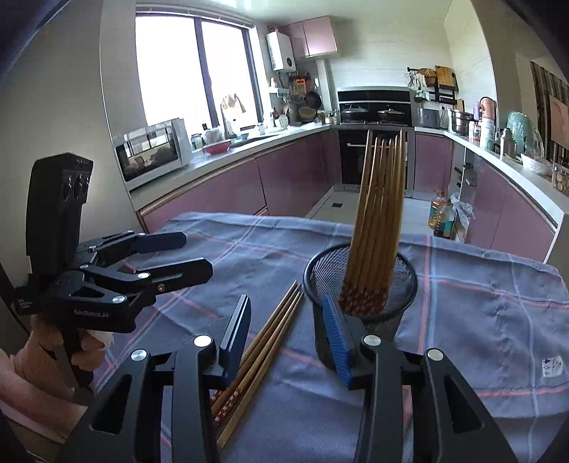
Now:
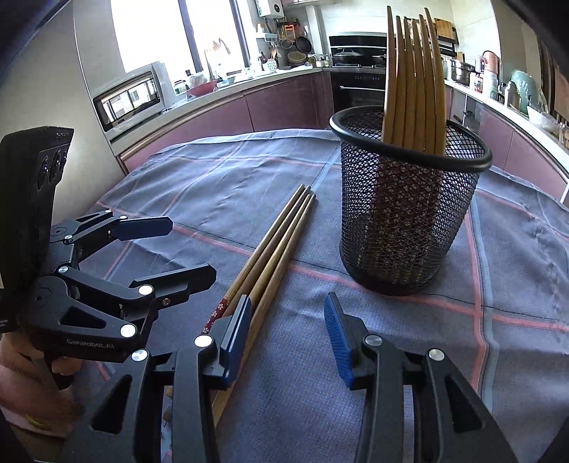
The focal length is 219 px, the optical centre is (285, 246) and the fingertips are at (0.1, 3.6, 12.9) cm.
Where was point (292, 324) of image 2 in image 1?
[278, 388]
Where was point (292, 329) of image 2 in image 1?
[277, 391]
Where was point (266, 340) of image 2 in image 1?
[260, 397]
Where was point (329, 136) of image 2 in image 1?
[323, 229]
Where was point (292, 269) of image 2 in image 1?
[280, 352]
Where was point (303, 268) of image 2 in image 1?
[289, 352]
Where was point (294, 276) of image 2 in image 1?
[282, 357]
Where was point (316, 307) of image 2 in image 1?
[294, 379]
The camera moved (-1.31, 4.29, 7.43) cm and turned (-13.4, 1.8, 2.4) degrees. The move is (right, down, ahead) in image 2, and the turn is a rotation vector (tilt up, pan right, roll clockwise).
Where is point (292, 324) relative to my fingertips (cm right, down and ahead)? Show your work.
Same point in image 1: (278, 388)
Lens distortion: too large to triangulate
Estimated depth ≈ 12.7 cm
Right of the camera ≈ 0.4 cm
Down from the camera ≈ 4.8 cm
Offset = (right, down, depth) - fingertips = (0.4, 4.8, 12.7) - (0.1, 3.6, 12.9) = (0.3, 1.2, -0.2) cm
Between the fingers? maybe
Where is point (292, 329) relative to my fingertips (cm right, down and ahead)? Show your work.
Same point in image 1: (277, 391)
Lens distortion: too large to triangulate
Estimated depth ≈ 12.5 cm
Right of the camera ≈ 0.4 cm
Down from the camera ≈ 5.0 cm
Offset = (right, down, depth) - fingertips = (0.4, 5.0, 12.5) - (0.1, 3.6, 12.9) = (0.3, 1.4, -0.4) cm
Between the fingers? maybe
